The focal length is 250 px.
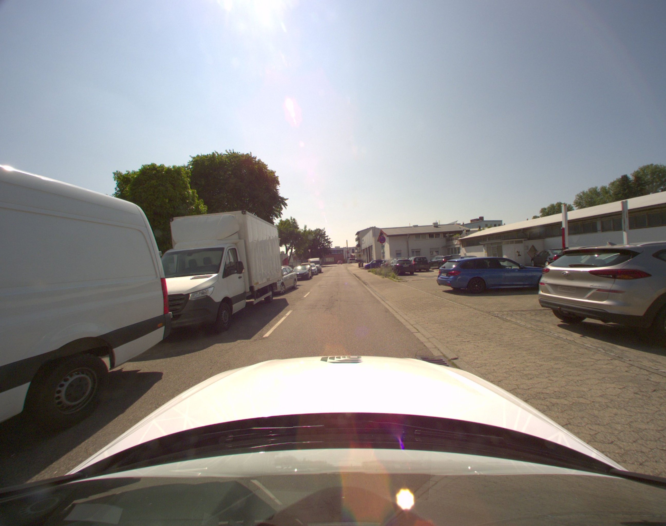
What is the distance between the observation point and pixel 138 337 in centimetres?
338

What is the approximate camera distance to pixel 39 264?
241cm

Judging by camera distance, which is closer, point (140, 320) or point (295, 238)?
point (140, 320)

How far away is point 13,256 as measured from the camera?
87.7 inches

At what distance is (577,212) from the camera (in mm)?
20784

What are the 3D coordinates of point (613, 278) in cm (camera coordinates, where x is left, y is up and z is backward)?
(-444, -26, -401)

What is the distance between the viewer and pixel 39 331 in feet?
7.59

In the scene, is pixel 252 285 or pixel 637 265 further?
pixel 252 285

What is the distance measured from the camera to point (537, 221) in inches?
967

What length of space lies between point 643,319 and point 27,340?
24.9ft

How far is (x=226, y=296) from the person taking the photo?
618 cm

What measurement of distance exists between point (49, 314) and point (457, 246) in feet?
139

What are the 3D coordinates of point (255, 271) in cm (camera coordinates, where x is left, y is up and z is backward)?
(266, -31, -809)

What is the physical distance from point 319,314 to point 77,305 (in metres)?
5.38

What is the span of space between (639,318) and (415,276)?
15317 mm

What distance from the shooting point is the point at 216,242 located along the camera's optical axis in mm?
6897

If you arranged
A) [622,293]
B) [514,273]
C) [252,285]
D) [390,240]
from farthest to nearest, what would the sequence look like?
[390,240], [514,273], [252,285], [622,293]

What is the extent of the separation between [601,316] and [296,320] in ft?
20.3

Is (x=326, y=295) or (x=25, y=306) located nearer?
(x=25, y=306)

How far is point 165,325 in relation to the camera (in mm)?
3795

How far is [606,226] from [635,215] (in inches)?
76.6

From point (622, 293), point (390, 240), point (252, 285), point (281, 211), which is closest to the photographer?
point (622, 293)

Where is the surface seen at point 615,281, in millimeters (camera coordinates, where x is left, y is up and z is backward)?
(-4415, -306, -3963)
